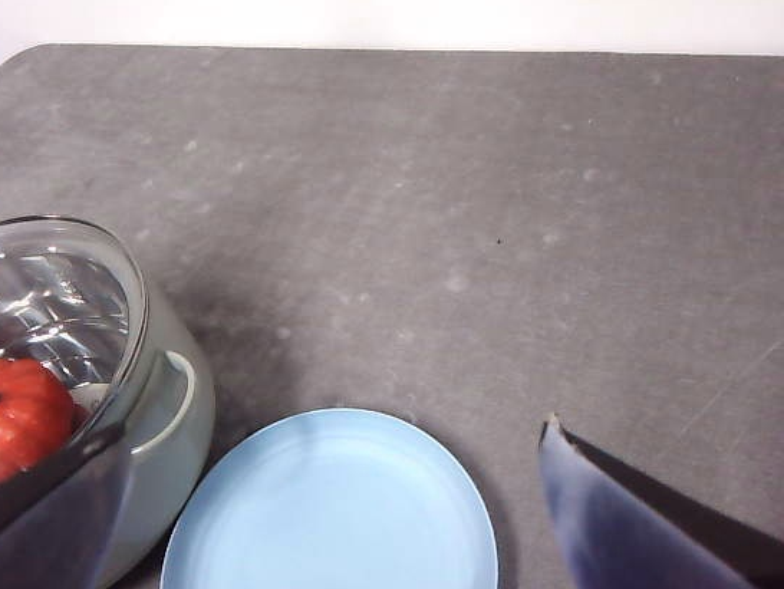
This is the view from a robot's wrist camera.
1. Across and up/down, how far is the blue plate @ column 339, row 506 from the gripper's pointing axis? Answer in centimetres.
right: 0.3 cm, down: 19.6 cm
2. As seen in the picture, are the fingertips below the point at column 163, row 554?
no
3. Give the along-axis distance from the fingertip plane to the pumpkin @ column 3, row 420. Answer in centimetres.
22.4 cm
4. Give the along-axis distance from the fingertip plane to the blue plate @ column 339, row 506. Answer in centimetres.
23.1 cm
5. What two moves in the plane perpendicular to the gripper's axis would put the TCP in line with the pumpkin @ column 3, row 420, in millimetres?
left: 198 mm, down: 127 mm
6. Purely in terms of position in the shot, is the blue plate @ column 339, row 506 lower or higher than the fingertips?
lower
